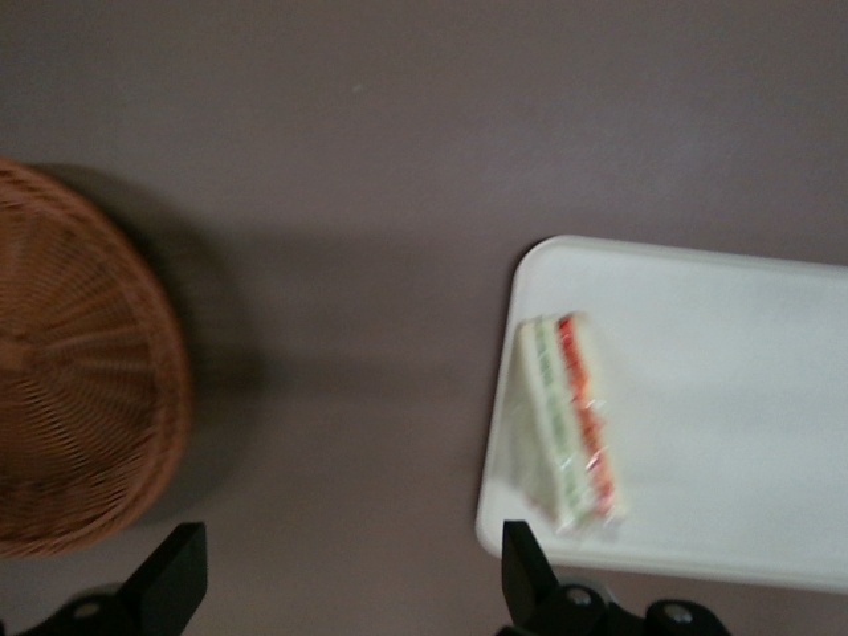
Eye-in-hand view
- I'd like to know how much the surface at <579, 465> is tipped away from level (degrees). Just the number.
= 35
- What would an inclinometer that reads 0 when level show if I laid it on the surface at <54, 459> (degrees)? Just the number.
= 2
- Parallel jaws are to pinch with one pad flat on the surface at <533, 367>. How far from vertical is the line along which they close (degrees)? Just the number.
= 8
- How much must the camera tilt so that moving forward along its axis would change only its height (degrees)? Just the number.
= 13
